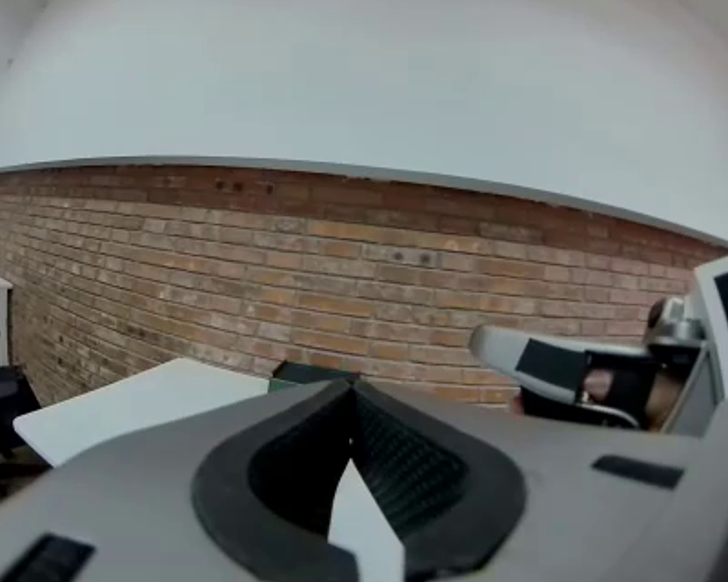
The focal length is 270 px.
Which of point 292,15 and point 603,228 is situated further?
point 603,228

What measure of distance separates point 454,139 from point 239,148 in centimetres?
63.7

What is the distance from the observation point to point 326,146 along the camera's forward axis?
69.6 centimetres

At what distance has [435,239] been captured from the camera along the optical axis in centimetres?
84.8

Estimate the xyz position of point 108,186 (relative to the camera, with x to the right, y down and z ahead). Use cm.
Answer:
(-111.2, -41.4, 85.8)

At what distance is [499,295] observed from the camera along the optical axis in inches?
33.63

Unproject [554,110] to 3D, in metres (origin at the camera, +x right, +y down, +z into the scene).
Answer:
(0.627, -0.557, 0.669)

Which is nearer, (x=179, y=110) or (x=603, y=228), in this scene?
(x=179, y=110)

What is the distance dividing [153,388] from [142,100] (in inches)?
39.88

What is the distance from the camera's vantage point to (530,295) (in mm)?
853

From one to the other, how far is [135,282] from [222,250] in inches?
16.38

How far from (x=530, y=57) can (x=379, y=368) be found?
117.2cm

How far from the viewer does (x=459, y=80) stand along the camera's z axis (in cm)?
67.3

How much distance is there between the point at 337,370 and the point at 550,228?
86.2 cm

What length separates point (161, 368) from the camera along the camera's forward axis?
0.76m

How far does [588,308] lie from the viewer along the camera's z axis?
0.85 metres

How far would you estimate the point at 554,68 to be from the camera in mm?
654

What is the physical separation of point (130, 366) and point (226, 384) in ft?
1.70

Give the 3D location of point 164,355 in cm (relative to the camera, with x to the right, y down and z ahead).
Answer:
(-72.8, 26.2, 88.3)

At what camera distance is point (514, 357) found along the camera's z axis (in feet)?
0.46
